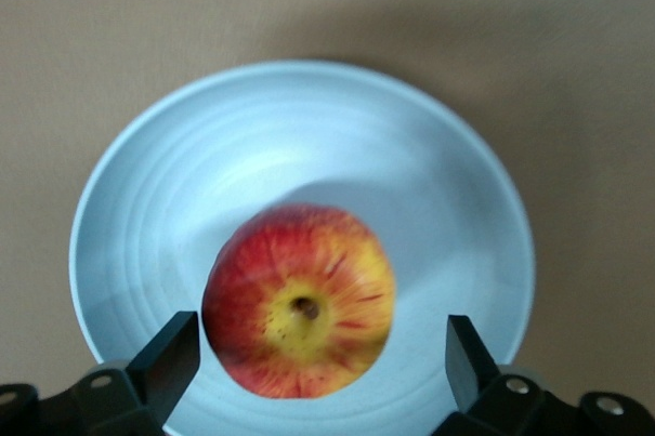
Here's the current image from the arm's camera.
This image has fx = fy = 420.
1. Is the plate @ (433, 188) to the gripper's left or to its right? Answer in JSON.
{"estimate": "right"}
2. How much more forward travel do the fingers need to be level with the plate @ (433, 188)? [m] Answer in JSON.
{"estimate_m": 0.026}
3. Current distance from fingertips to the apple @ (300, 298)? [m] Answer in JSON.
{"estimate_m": 0.032}
